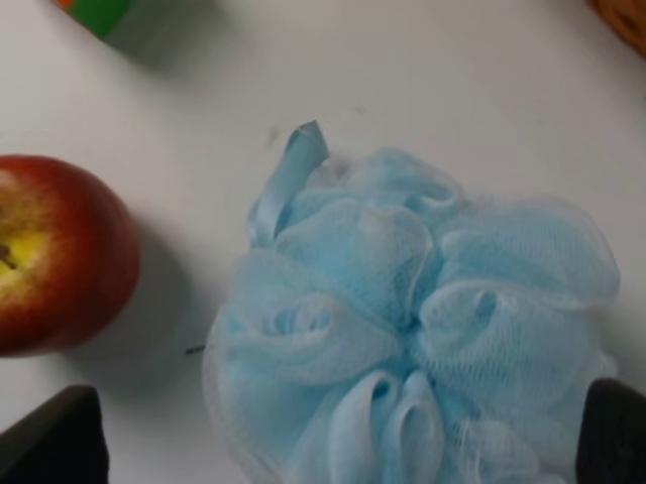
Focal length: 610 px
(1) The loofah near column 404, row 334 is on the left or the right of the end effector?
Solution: right
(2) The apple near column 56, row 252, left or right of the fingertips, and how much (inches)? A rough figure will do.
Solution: left 4
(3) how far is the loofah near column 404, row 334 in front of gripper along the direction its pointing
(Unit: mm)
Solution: 54
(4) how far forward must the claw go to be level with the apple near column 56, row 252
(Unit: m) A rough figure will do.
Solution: 0.10
